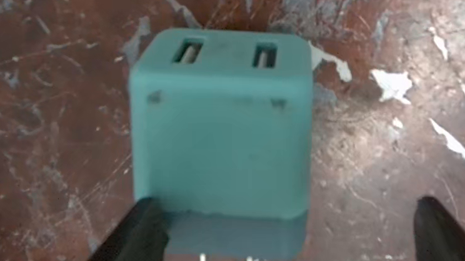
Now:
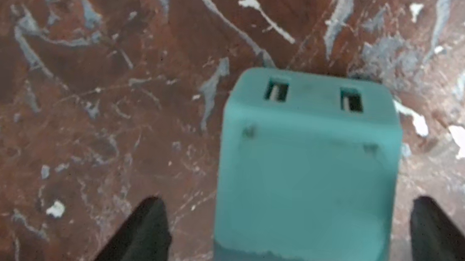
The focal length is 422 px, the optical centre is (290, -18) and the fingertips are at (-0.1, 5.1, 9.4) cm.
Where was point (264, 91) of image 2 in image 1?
[175, 53]
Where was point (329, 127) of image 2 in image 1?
[237, 85]
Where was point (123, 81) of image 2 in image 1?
[41, 48]
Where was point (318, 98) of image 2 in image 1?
[230, 57]
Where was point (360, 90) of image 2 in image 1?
[276, 43]
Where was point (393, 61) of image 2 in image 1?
[313, 9]
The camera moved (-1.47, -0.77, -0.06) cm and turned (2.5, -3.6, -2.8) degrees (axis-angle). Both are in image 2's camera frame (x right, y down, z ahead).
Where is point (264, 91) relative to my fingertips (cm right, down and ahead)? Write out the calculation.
In image 1: (175, 53)
Lens distortion: small
Without the rotation = (175, 53) rotated by (-2.5, 3.6, 2.8) degrees = (199, 66)
Disparity in x = 199 − 264 = -65 px
Pixels from centre = 199 − 290 = -91 px
Depth = (focal length × move right − pixels from centre × move ahead) ÷ disparity = (422 × (-1.47) − (-91) × (-0.06)) ÷ (-65) = (-620.34 − 5.46) ÷ (-65) = -625.8 ÷ (-65) = 9.6 cm
Right of the camera ≈ -0.6 cm
Down from the camera ≈ 2.3 cm
From the fingertips = (right, down, depth) − fingertips = (-0.6, 2.3, 9.6) − (-0.1, 5.1, 9.4) = (-0.5, -2.8, 0.2) cm
Between the fingers? no
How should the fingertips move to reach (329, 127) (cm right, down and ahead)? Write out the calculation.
In image 1: (237, 85)
Lens distortion: small
Without the rotation = (237, 85) rotated by (-2.5, 3.6, 2.8) degrees = (258, 102)
Disparity in x = 258 − 329 = -71 px
Pixels from centre = 258 − 290 = -32 px
Depth = (focal length × move right − pixels from centre × move ahead) ÷ disparity = (422 × (-1.47) − (-32) × (-0.06)) ÷ (-71) = (-620.34 − 1.92) ÷ (-71) = -622.26 ÷ (-71) = 8.8 cm
Right of the camera ≈ 0.8 cm
Down from the camera ≈ 2.8 cm
From the fingertips = (right, down, depth) − fingertips = (0.8, 2.8, 8.8) − (-0.1, 5.1, 9.4) = (0.9, -2.3, -0.6) cm
Between the fingers? no
